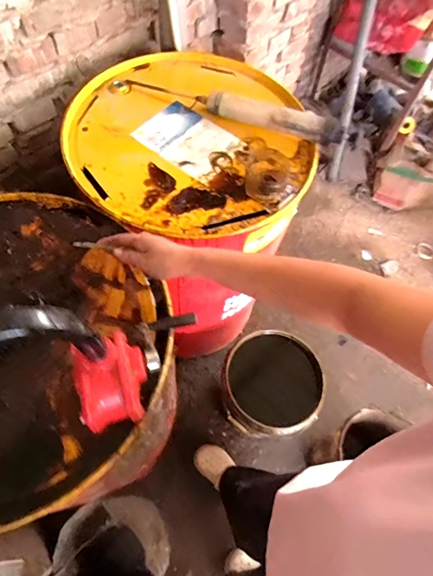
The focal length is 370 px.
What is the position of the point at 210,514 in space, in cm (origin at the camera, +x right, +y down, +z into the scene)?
(-2.1, 76.4, 125.8)

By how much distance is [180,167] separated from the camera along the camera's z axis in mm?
811

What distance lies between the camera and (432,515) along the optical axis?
0.700ft

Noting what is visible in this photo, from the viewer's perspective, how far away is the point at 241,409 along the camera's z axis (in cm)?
106.4

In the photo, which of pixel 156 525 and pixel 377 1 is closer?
pixel 156 525

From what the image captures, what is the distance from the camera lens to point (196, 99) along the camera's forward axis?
873 mm

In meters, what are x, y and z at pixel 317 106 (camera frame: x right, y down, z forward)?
(0.495, -0.896, 1.836)

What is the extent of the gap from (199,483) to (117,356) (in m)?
1.071

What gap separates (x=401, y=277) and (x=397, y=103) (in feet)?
3.036

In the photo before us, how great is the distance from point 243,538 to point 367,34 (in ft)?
6.145

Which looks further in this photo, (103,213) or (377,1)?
(377,1)

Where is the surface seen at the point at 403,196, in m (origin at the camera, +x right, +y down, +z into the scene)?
(0.924, -0.452, 1.844)

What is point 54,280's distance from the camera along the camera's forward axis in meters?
0.670

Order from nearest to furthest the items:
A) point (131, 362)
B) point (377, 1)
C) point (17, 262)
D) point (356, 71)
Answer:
point (131, 362)
point (17, 262)
point (377, 1)
point (356, 71)

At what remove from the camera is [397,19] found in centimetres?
141.5

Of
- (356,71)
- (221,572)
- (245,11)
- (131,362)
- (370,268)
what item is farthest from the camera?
(370,268)

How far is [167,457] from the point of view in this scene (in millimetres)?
1292

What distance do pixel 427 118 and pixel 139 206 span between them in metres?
1.558

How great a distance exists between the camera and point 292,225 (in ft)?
5.666

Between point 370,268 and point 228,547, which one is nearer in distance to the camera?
point 228,547

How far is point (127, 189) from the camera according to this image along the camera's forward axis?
773 millimetres

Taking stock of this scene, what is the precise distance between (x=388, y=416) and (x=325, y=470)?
2.524 feet

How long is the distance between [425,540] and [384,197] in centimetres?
190.6
